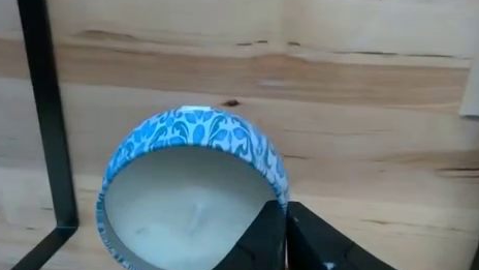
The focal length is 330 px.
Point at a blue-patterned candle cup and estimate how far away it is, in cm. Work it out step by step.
Position in the image: (194, 176)
Endpoints: (110, 251), (258, 129)
Apparent span = sqrt((258 - 110)^2 + (251 - 129)^2) = 192 px
True span ≈ 6.6 cm
Depth = focal length * true span / apparent span = 330 * 6.6 / 192 = 11.3 cm
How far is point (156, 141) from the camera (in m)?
0.10
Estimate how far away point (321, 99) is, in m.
0.14
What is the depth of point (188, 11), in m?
0.14
